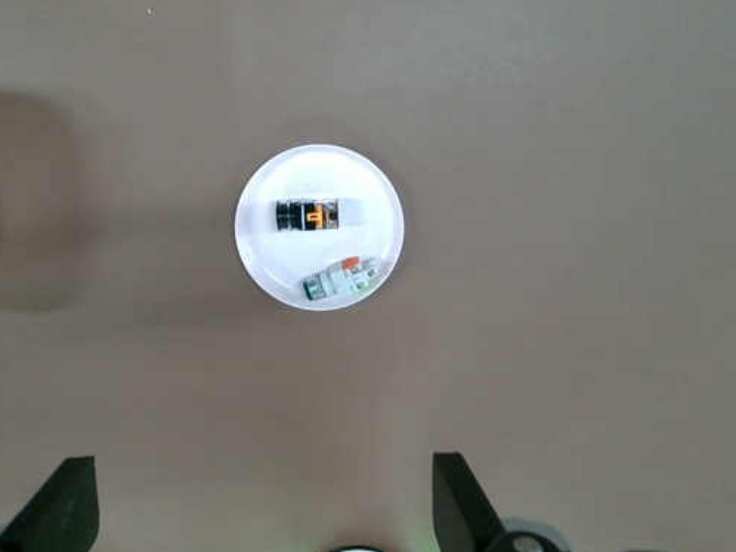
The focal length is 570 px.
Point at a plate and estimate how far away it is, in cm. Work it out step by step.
Location: (319, 172)
Edges: (235, 227), (404, 227)
Apparent size = 404 - 235 = 169 px
Physical size ~ 18.6 cm
Depth = focal length * physical size / apparent size = 570 * 18.6 / 169 = 62.7 cm
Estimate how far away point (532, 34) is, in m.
0.58
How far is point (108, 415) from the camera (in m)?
0.72
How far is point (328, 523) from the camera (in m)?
0.73
